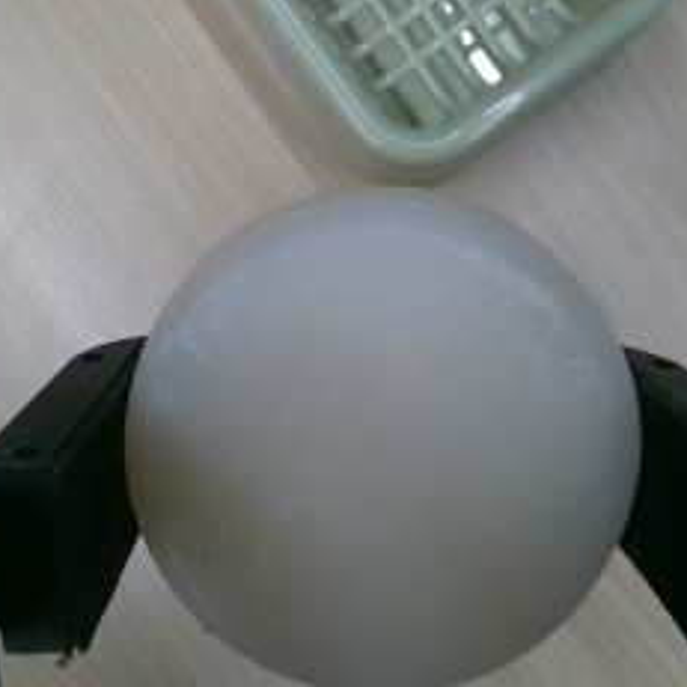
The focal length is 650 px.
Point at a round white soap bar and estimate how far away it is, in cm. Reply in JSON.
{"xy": [385, 423], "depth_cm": 7.5}
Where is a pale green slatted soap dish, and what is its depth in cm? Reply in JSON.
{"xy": [426, 55], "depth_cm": 16.2}
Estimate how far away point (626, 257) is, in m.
0.175
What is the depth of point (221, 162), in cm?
17.9
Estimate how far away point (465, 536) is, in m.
0.076
